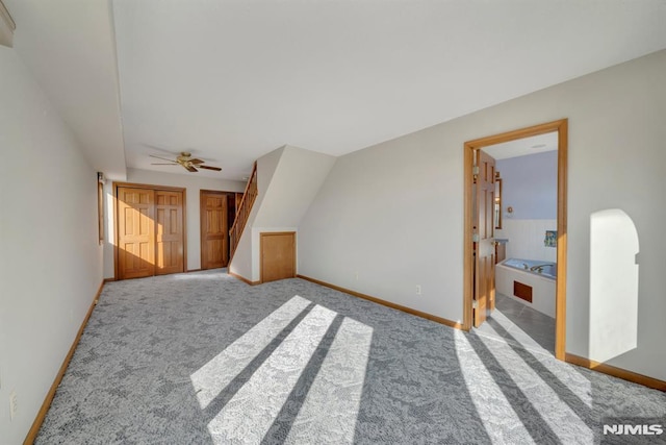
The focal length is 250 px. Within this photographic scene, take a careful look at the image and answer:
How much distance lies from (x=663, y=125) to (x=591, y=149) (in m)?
0.36

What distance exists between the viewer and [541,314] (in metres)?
3.29

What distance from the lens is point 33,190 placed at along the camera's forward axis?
5.38 ft

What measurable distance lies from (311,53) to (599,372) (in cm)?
333

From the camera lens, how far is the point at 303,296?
13.4 feet

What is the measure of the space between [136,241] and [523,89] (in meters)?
6.98

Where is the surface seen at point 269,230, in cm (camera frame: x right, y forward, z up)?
(-132, 510, -17)

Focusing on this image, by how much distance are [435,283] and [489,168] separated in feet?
5.43

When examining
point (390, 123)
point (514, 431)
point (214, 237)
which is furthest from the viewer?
point (214, 237)

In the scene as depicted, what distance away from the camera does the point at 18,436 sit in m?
1.28

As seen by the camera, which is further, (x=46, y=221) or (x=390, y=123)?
(x=390, y=123)

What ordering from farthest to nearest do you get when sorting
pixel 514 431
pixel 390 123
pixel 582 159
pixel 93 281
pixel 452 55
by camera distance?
pixel 93 281 → pixel 390 123 → pixel 582 159 → pixel 452 55 → pixel 514 431

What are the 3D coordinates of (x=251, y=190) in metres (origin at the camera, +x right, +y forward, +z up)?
(-1.61, 4.88, 0.64)

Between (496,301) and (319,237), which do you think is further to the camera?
(319,237)

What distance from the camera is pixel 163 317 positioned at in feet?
10.5

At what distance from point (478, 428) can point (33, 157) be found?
11.0 ft

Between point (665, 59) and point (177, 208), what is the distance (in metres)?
7.44

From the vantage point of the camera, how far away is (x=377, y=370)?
205 cm

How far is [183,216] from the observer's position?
6.01 metres

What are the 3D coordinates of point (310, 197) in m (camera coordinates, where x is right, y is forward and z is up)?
(-0.45, 5.01, 0.51)

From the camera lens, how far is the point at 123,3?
1.32 meters

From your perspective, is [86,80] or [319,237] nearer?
[86,80]

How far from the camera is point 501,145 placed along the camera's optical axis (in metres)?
3.35
